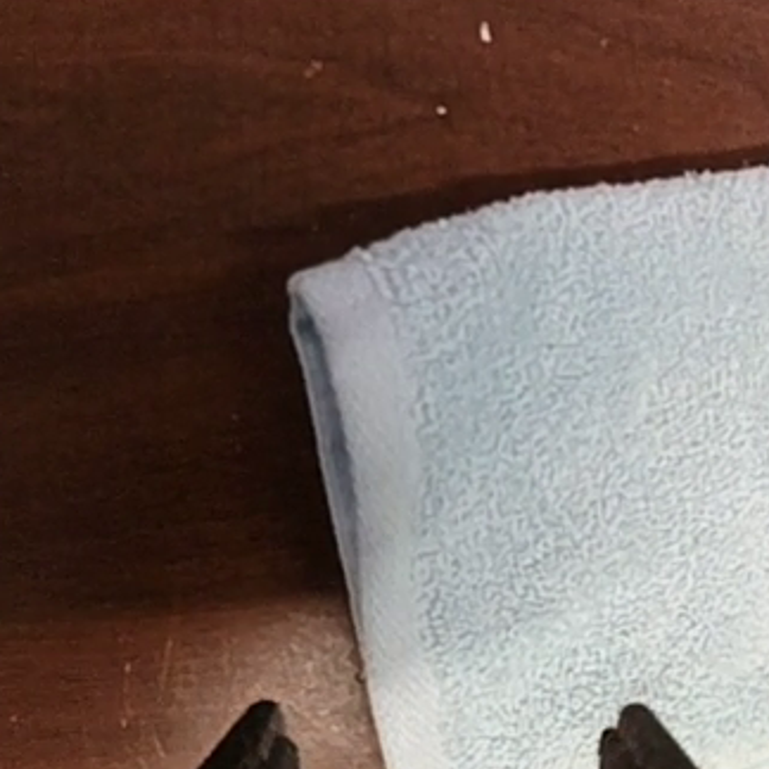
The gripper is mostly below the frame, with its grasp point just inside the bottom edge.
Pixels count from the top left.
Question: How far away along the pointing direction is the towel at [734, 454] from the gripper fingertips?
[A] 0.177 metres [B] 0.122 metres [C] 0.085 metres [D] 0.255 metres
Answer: C

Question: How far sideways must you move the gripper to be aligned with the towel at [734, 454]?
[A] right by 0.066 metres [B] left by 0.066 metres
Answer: A

